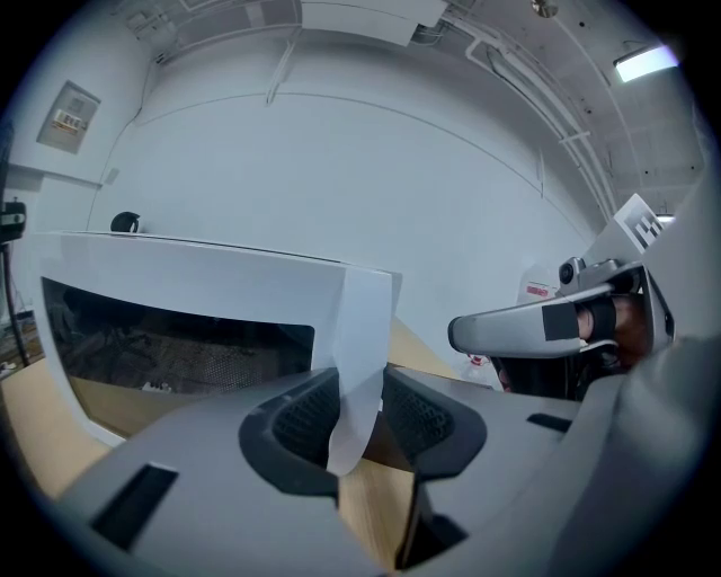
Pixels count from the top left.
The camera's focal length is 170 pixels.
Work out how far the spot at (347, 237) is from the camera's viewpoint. Close to 102 cm.
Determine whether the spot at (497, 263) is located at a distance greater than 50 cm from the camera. yes
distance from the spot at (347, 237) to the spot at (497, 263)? Somewhere around 124 cm.
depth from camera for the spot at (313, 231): Its depth is about 99 cm.
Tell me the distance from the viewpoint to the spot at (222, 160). Around 83 cm.
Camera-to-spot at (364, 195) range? Looks like 100 cm.
